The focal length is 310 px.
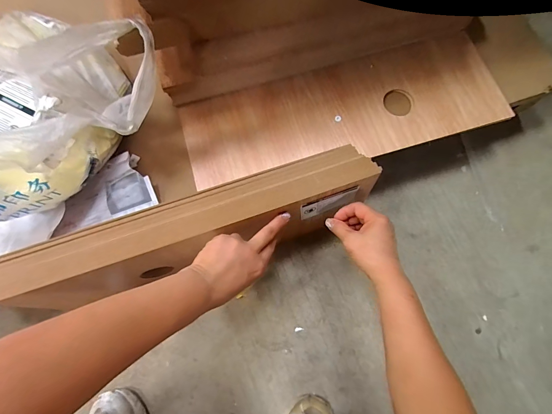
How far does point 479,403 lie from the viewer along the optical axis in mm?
502

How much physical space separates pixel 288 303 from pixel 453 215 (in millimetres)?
358

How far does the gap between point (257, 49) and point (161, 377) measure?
56.1 centimetres

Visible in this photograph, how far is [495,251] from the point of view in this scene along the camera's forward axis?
1.884 feet

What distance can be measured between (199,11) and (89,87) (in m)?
0.196

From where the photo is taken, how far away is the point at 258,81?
0.523m

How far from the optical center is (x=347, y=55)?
513 millimetres

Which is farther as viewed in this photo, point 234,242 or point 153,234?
point 153,234

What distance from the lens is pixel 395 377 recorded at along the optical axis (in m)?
0.319

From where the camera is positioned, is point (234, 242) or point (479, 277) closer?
point (234, 242)

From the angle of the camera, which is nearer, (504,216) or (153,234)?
(153,234)

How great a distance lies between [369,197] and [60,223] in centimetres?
53.2

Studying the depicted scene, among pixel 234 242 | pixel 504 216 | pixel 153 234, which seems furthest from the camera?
pixel 504 216

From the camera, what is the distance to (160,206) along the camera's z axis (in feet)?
1.337

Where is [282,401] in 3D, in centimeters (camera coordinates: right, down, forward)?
(1.0, 32.7, 51.5)

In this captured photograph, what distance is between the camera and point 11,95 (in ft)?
1.490

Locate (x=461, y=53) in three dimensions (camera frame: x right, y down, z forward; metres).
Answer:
(0.326, -0.269, 0.538)

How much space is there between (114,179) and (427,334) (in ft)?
1.548

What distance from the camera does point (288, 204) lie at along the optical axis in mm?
409

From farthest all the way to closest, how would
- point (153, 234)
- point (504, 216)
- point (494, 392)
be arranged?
point (504, 216), point (494, 392), point (153, 234)

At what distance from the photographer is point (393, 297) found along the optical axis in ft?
1.160

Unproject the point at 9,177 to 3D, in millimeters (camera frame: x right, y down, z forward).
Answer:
(-310, -34, 357)

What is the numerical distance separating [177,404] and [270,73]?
0.583m
